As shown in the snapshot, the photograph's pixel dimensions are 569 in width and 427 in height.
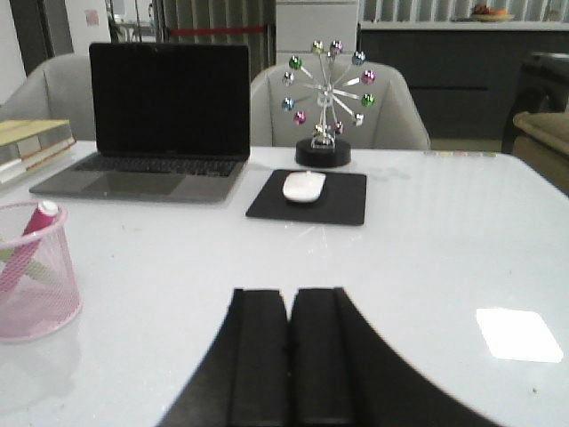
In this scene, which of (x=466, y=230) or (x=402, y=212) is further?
(x=402, y=212)

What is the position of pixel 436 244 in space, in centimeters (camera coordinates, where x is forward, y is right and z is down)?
(53.4, 18.9, 5.0)

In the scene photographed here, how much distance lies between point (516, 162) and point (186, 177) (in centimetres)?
59.9

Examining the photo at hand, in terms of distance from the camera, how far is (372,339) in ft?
0.300

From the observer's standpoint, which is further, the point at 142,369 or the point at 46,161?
the point at 46,161

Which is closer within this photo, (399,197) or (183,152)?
(399,197)

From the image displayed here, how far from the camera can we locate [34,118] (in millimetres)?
1166

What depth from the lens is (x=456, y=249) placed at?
0.523m

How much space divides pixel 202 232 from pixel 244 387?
0.494 meters

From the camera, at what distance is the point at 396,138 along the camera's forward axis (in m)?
0.971

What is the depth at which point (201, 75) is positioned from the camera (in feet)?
2.621

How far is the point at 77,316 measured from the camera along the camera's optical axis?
0.411m

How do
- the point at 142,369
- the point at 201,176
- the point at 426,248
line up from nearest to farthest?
the point at 142,369
the point at 426,248
the point at 201,176

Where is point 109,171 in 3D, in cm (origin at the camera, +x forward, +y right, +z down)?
(74.7, -29.2, -5.4)

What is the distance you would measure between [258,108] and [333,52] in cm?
31.6

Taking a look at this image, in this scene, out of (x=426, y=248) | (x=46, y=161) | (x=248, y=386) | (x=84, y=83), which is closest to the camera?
(x=248, y=386)

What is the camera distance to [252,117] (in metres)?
1.018

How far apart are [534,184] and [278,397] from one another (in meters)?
0.762

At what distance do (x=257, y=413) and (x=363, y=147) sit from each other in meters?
0.998

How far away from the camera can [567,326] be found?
398 mm

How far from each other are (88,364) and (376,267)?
299 mm

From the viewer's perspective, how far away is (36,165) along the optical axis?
767mm

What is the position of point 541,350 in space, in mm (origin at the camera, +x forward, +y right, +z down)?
(369, 218, 123)
